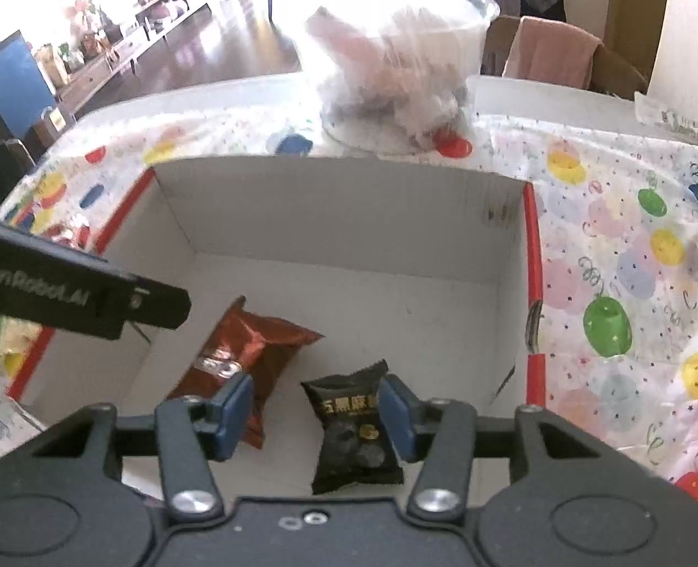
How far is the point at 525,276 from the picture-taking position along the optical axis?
0.202m

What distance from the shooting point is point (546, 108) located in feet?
1.516

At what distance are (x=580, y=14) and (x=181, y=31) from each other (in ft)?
11.436

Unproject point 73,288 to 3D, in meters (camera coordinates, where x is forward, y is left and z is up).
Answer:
(0.093, 0.073, -0.001)

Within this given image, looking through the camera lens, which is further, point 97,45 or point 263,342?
point 97,45

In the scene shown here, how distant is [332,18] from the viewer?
30.7 cm

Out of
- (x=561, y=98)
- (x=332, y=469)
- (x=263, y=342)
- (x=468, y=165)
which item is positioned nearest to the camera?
(x=332, y=469)

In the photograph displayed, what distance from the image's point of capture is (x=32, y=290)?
81 mm

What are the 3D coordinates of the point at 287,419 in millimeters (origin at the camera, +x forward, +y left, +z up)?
(267, 41, -92)

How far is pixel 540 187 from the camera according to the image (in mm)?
373

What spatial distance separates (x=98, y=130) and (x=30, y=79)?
1.995 metres

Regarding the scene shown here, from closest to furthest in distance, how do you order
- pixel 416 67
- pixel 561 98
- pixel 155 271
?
pixel 155 271 < pixel 416 67 < pixel 561 98

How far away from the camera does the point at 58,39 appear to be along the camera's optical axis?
80.87 inches

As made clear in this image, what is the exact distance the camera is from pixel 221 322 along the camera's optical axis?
0.272 m

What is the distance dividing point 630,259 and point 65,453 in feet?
1.328

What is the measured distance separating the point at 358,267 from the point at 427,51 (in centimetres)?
21.1

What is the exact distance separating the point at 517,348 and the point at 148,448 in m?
0.178

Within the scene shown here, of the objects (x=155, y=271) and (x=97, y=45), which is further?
(x=97, y=45)

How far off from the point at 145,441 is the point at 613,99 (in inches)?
26.29

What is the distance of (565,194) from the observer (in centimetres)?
36.6

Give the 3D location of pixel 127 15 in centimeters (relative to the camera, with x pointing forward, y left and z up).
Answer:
(247.8, 175.8, 221.4)

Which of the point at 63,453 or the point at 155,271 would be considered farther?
the point at 155,271

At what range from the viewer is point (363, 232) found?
0.301 meters
